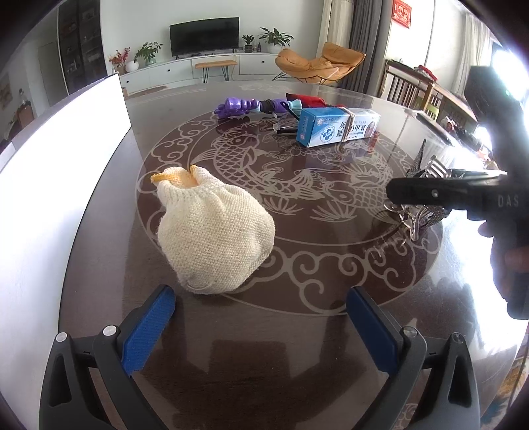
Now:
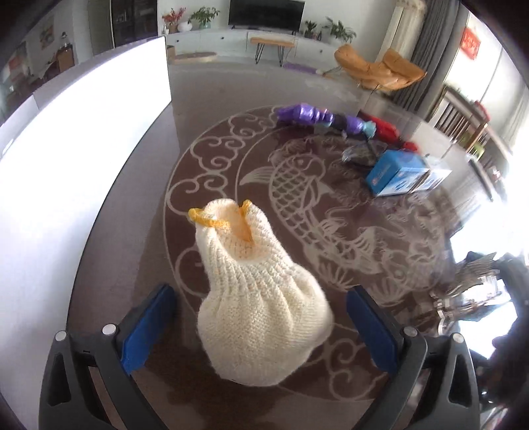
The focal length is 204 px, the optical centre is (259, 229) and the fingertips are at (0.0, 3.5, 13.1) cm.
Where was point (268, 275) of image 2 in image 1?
[204, 188]
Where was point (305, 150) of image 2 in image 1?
[241, 132]
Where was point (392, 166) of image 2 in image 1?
[310, 117]
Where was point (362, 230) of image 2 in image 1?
[298, 171]
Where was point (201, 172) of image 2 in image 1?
[160, 164]
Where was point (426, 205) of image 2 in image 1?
[363, 148]
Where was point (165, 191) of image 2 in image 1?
[135, 183]
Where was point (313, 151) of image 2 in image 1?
[248, 132]
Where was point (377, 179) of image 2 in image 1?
[303, 134]
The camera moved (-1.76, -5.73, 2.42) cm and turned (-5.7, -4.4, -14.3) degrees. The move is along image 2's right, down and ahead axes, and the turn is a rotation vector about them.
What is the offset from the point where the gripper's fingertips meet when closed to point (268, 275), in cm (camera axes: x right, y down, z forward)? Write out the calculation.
In image 1: (204, 188)
Lens distortion: small
With the camera's turn undone = (204, 188) rotated by (5.7, 4.4, 14.3) degrees = (233, 157)
Parallax in y = 157 - 275 = -118 px
Pixels from centre = 157 - 229 = -72 px
Depth = (focal length × move down - pixels from centre × move ahead) / parallax = (204 × (-5.73) - (-72) × 2.42) / (-118) = (-1168.92 - (-174.24)) / (-118) = -994.68 / (-118) = 8.4 cm
Right of the camera = (x - centre x) × depth / focal length = (268 - 259) × 8.4 / 204 = 0.4 cm
Down from the camera = (y - centre y) × depth / focal length = (275 - 229) × 8.4 / 204 = 1.9 cm
Offset = (right, down, depth) - fingertips = (0.4, 1.9, 8.4) - (0.0, 3.5, 13.1) = (0.4, -1.6, -4.7) cm
Would the fingertips close on that exact spot? no
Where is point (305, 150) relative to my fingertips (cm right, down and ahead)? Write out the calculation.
In image 1: (241, 132)
Lens distortion: too large to triangulate
Depth by eye ≈ 18.1 cm
Right of the camera ≈ 4.4 cm
Down from the camera ≈ -7.6 cm
Offset = (right, down, depth) - fingertips = (4.4, -7.6, 18.1) - (0.0, 3.5, 13.1) = (4.4, -11.1, 5.0) cm
Would the fingertips close on that exact spot? no
